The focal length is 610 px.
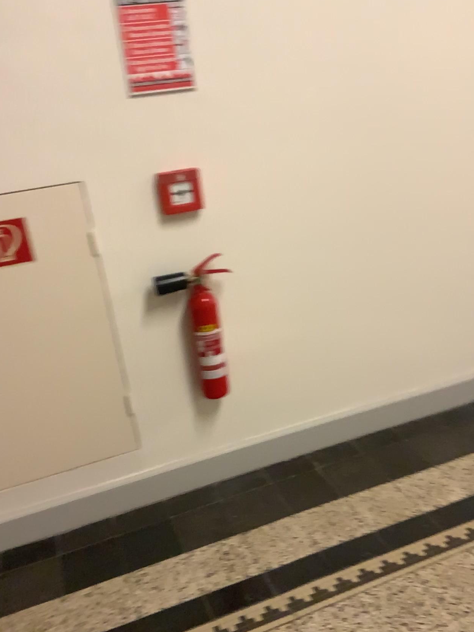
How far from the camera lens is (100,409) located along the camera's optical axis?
2.19 meters

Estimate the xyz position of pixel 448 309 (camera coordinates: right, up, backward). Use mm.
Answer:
(893, 28, -2565)

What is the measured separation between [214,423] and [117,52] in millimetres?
1342

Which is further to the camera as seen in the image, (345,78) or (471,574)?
(345,78)

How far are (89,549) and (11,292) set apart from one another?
3.03 feet

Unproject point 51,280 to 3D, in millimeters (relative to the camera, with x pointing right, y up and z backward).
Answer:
(-602, 114, -1993)

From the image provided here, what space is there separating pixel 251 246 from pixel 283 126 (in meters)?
0.43

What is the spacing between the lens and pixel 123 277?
207cm

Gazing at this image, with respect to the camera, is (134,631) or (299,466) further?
(299,466)

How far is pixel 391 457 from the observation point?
2.42 metres

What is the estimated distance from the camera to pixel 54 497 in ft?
7.28

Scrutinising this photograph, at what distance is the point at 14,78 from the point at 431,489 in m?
1.94

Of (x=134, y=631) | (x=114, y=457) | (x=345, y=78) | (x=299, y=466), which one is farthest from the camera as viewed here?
(x=299, y=466)

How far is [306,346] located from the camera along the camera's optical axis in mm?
2394

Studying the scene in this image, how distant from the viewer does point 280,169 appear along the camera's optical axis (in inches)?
84.4

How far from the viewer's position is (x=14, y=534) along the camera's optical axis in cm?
218

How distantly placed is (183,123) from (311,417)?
1253 millimetres

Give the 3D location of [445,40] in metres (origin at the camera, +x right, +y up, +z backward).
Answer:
(0.75, 0.99, -2.19)

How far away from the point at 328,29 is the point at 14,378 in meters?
1.57

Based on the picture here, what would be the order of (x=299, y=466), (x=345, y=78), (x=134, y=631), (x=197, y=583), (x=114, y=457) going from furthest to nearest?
(x=299, y=466)
(x=114, y=457)
(x=345, y=78)
(x=197, y=583)
(x=134, y=631)

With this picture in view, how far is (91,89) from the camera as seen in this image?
186 centimetres

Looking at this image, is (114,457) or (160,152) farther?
(114,457)

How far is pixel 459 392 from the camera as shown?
106 inches
